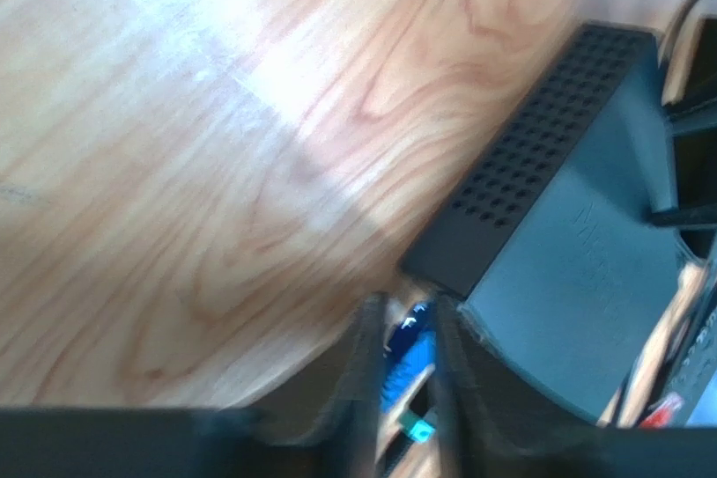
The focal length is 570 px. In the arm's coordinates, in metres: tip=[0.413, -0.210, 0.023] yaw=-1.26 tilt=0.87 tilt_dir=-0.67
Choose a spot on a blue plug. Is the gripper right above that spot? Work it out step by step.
Blue plug: at (409, 345)
Spot straight below the gripper: (381, 295)
Error right in the image ≈ -0.003 m
Error up in the image ≈ -0.007 m
Image right, in the arm's axes = (cos(yaw), sin(yaw)) = (cos(-1.26), sin(-1.26)) = (0.306, -0.952)
Image up, in the arm's axes = (-sin(yaw), cos(yaw)) = (0.952, 0.306)
Move = error right × image right + error up × image up = -0.003 × (0.306, -0.952) + (-0.007) × (0.952, 0.306) = (-0.008, 0.001) m
New position = tip + move = (0.413, -0.210) + (-0.008, 0.001) = (0.405, -0.209) m
Length of the move = √((-0.008)² + 0.001²) = 0.008 m
Lined up (within 0.02 m)? 0.008 < 0.02, so yes
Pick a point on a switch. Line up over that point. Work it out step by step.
Switch: at (569, 246)
Spot straight below the gripper: (381, 295)
Error right in the image ≈ 0.054 m
Error up in the image ≈ 0.006 m
Image right, in the arm's axes = (cos(yaw), sin(yaw)) = (cos(-1.26), sin(-1.26)) = (0.306, -0.952)
Image up, in the arm's axes = (-sin(yaw), cos(yaw)) = (0.952, 0.306)
Move = error right × image right + error up × image up = 0.054 × (0.306, -0.952) + 0.006 × (0.952, 0.306) = (0.022, -0.050) m
New position = tip + move = (0.413, -0.210) + (0.022, -0.050) = (0.435, -0.260) m
Length of the move = √(0.022² + (-0.050)²) = 0.055 m
Lined up already (within 0.02 m)? 0.055 ≥ 0.02, so no
